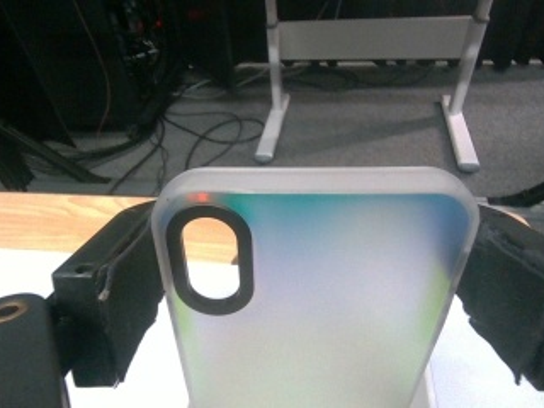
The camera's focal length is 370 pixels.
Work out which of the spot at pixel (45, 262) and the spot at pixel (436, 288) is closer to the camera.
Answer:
the spot at pixel (436, 288)
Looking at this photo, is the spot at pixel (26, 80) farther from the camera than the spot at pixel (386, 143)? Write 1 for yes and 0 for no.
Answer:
0
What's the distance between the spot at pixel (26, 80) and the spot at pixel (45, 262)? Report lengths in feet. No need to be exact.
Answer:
4 ft
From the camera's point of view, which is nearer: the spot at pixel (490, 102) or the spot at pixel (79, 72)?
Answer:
the spot at pixel (79, 72)
